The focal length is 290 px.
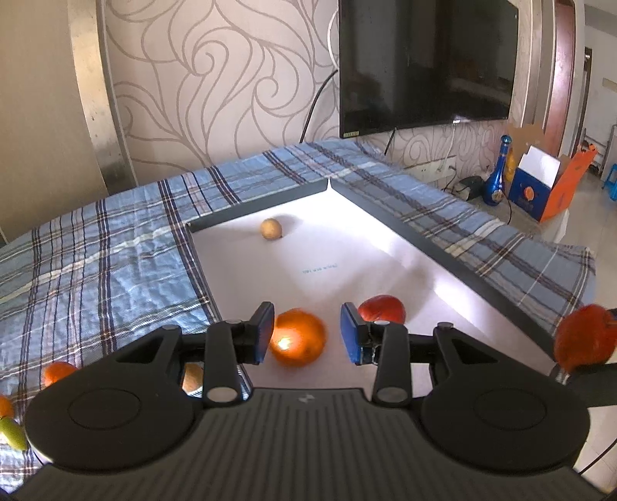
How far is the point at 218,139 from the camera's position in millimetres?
566

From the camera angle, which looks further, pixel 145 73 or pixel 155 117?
pixel 155 117

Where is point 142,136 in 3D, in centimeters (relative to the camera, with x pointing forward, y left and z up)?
(47.6, 32.7, 21.0)

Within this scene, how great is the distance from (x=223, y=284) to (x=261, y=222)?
8.7 cm

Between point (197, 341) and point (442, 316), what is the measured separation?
7.65 inches

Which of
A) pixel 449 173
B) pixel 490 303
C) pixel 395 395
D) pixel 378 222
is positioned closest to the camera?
pixel 395 395

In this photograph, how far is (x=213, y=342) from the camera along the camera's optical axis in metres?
0.084

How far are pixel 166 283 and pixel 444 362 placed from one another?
264mm

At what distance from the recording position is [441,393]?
0.180 ft

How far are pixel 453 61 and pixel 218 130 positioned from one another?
69.1 cm

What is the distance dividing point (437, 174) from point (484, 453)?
1.110 meters

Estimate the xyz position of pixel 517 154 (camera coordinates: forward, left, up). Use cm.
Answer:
(101.5, -95.2, 39.8)

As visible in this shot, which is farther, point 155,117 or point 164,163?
point 164,163

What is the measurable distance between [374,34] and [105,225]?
24.98 inches

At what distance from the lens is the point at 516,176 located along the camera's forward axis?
1027 millimetres

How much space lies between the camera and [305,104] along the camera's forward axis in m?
0.618

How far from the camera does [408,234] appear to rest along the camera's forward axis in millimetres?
249

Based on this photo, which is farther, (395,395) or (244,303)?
(244,303)

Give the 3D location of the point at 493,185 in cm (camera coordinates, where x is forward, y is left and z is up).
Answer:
(101.1, -77.7, 23.9)

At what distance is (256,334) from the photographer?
0.103 m

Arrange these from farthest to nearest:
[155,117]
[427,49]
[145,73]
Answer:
[427,49] → [155,117] → [145,73]

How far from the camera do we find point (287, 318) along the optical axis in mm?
177

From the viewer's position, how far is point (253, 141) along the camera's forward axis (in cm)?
61.0
